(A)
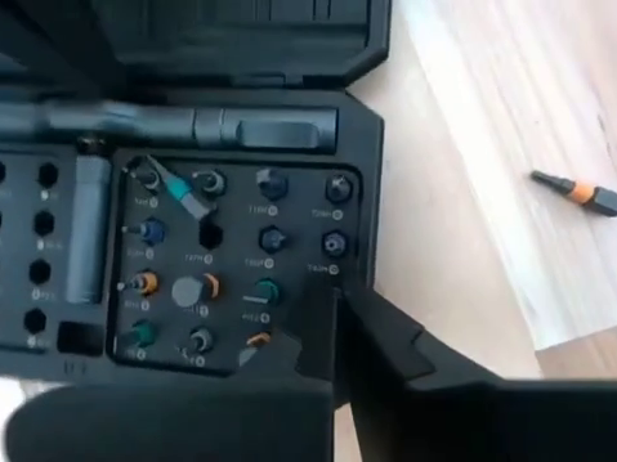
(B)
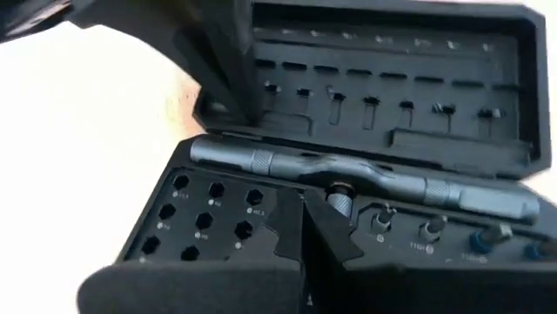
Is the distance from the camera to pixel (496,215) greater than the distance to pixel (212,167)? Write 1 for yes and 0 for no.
0
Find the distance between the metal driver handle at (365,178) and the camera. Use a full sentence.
In this image, the depth of the metal driver handle at (365,178) is roughly 12.3 cm.
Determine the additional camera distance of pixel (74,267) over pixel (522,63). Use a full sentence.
The difference in camera distance, pixel (74,267) minus pixel (522,63), is 2.6 cm.
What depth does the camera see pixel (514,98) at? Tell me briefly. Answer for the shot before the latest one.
Looking through the camera, pixel (514,98) is about 12.4 cm away.
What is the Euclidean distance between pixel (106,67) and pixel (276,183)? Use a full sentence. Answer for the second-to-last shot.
The actual distance between pixel (106,67) and pixel (276,183) is close to 5.6 cm.
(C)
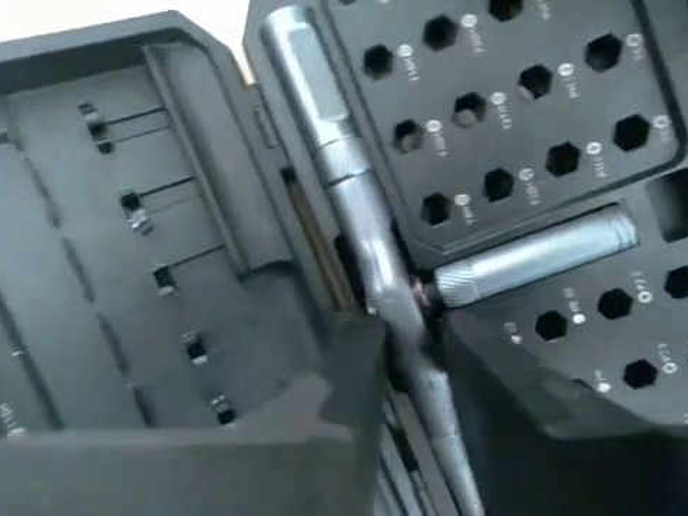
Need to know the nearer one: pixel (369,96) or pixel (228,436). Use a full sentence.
Measured from the camera, the closer of pixel (369,96) and pixel (228,436) is pixel (228,436).
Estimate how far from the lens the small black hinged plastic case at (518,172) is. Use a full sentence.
In camera coordinates, the small black hinged plastic case at (518,172) has a depth of 10.4 cm.
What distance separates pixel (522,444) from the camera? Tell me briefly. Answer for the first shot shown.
The z-distance from the camera to pixel (522,444) is 3.7 cm.
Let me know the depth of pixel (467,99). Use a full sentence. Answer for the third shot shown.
Relative to the camera, pixel (467,99) sits at a depth of 10.6 cm.
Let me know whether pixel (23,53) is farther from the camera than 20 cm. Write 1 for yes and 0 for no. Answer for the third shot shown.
0
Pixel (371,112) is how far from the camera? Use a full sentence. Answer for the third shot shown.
From where the picture was taken, pixel (371,112) is about 10.5 cm away.
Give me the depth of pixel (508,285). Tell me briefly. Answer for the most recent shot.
Measured from the camera, pixel (508,285) is 10.2 cm away.
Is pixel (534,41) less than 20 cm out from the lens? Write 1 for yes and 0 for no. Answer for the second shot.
1
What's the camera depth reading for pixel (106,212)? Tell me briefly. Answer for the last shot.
The range from the camera to pixel (106,212) is 11.1 cm.
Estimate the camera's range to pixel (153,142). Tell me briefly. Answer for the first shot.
The camera sees pixel (153,142) at a depth of 11.8 cm.
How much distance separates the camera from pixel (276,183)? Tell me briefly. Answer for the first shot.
The photo places pixel (276,183) at a depth of 11.1 cm.
